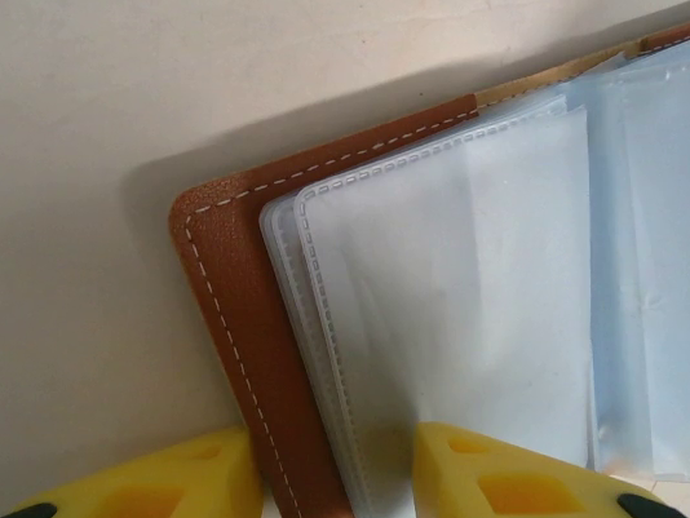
Prompt: What's the distance from my viewpoint to pixel (228,419)?
[1] 0.368 m
[2] 0.088 m
[3] 0.752 m
[4] 0.180 m
Response: [2] 0.088 m

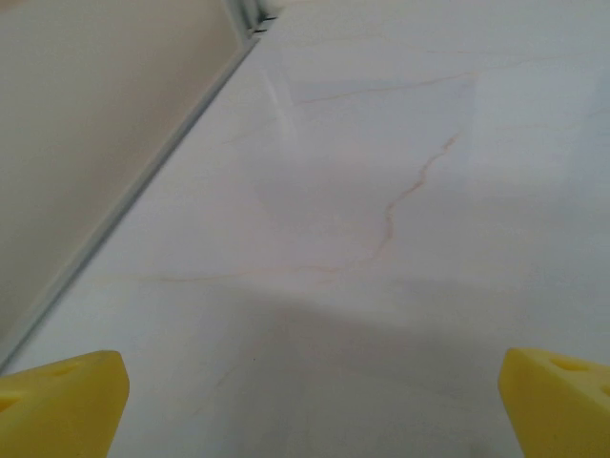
Prompt: What's the distance from my viewpoint to pixel (445,214)?
[1] 0.192 m
[2] 0.090 m
[3] 0.411 m
[4] 0.042 m
Response: [1] 0.192 m

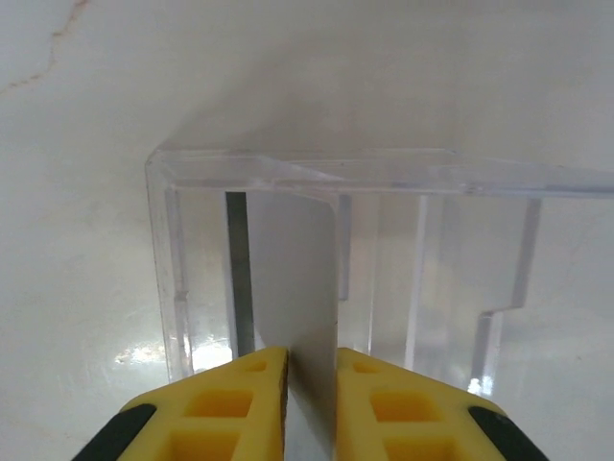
Prompt: What's the distance from my viewpoint to pixel (390,352)?
[1] 0.092 m
[2] 0.138 m
Response: [2] 0.138 m

